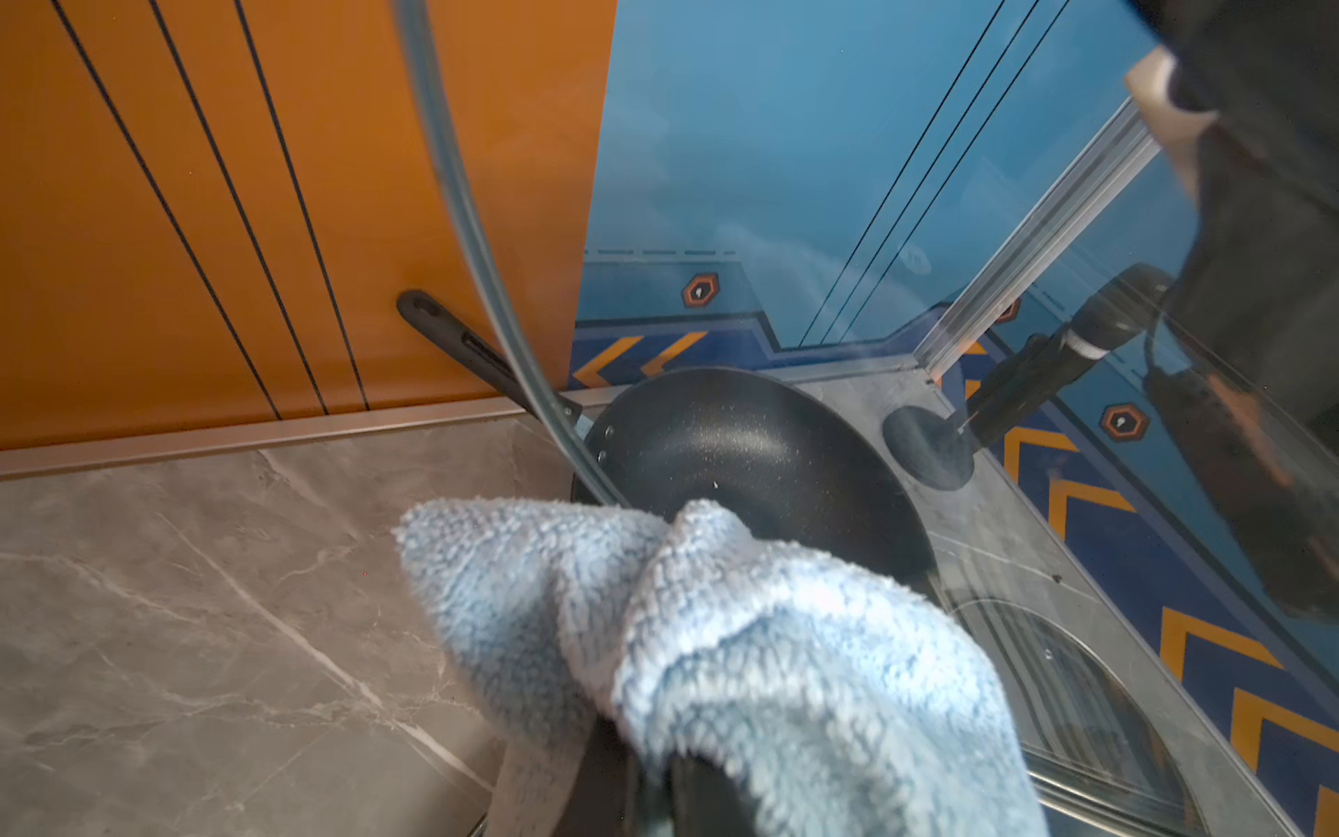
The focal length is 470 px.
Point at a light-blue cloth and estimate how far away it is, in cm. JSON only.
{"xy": [769, 660], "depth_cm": 7.2}
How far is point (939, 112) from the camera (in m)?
0.439
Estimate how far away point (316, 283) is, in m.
0.361
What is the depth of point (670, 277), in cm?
47.6
